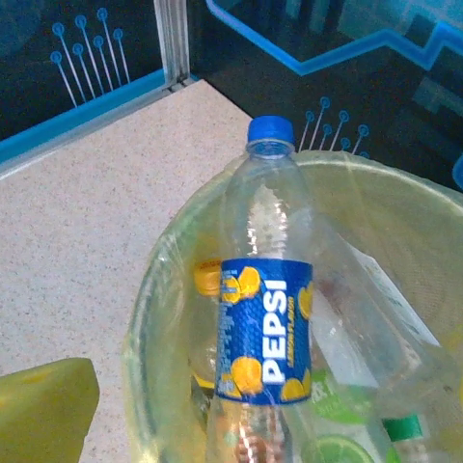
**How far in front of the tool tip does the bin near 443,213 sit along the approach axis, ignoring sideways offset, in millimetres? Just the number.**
210

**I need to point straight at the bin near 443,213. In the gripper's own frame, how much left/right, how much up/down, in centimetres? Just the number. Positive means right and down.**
(13.5, 4.5)

